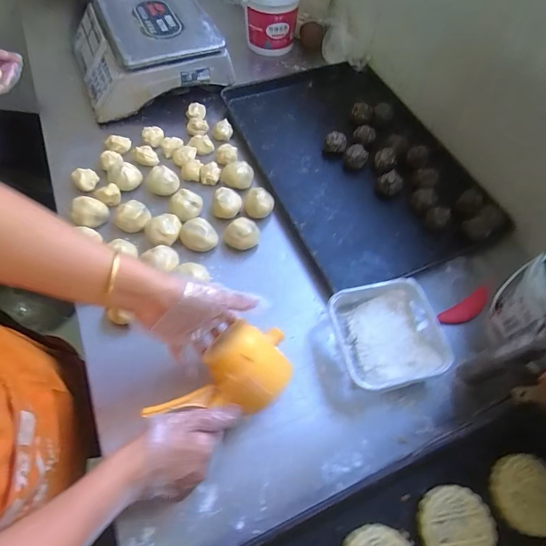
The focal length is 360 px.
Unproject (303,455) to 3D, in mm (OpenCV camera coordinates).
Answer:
(43, 254, 503)

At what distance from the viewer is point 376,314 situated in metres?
0.584

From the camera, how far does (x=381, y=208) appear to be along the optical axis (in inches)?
27.89

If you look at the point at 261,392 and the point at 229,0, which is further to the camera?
the point at 229,0

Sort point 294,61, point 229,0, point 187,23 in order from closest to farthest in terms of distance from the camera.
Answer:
point 187,23, point 294,61, point 229,0

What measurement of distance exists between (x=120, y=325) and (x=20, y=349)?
0.428 feet

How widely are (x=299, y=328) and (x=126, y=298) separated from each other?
302mm

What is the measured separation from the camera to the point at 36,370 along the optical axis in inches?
19.81

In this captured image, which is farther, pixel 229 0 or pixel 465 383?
pixel 229 0

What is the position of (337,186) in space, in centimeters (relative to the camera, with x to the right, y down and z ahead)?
(13.4, -18.0, 73.4)

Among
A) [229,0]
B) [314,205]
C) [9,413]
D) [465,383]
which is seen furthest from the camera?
[229,0]

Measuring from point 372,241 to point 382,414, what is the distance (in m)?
0.306

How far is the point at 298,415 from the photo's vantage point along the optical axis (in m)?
0.527

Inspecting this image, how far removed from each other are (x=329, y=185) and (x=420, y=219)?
194 millimetres

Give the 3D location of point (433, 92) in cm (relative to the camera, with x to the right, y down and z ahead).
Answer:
(40.4, -45.5, 87.9)

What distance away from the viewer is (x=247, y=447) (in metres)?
0.508

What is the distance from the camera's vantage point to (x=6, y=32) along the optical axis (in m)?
1.148

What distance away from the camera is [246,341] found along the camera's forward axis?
1.504 ft

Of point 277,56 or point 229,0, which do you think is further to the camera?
point 229,0

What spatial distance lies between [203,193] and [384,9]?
64.4 cm

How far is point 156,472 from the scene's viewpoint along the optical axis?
39.9 cm

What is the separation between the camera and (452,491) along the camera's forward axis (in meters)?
0.379

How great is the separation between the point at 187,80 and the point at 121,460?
753 mm
